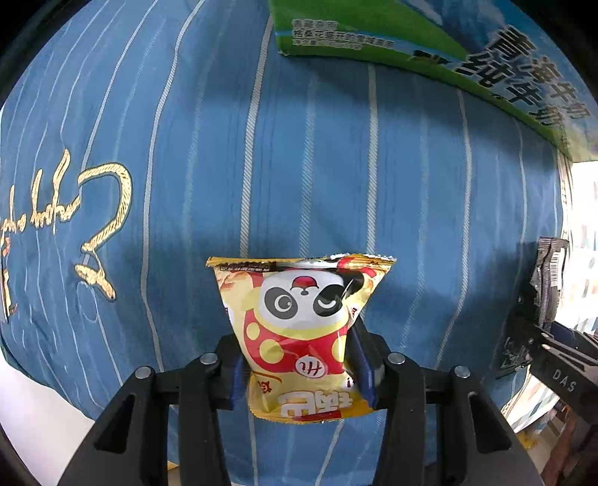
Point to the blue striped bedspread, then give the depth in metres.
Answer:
(299,168), 0.120 metres

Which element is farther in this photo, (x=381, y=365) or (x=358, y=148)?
(x=358, y=148)

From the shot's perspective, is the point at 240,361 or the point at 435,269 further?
the point at 435,269

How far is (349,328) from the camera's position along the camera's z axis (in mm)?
86

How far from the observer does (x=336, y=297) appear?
0.082 m

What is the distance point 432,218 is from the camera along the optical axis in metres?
0.126

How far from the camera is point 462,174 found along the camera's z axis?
119 mm

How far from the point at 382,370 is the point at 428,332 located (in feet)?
0.323

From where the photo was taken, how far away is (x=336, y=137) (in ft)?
0.383

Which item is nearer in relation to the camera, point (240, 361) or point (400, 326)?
point (240, 361)

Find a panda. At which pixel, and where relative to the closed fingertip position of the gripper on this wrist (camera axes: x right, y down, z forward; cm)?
(303, 322), offset (0.2, -1.1, -5.1)

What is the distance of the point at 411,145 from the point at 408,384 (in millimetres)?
128

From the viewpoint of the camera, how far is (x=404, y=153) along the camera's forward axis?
11.8cm

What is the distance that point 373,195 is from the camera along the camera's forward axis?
124mm

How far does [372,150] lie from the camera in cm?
11.8

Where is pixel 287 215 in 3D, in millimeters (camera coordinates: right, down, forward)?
(-5, -22, 125)

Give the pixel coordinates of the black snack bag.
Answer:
(546, 284)

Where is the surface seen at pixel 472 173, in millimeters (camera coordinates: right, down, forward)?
(123, -57, 119)

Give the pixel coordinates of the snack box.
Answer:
[430, 45]

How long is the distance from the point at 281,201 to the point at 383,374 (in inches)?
3.86

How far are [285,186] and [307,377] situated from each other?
9.5cm
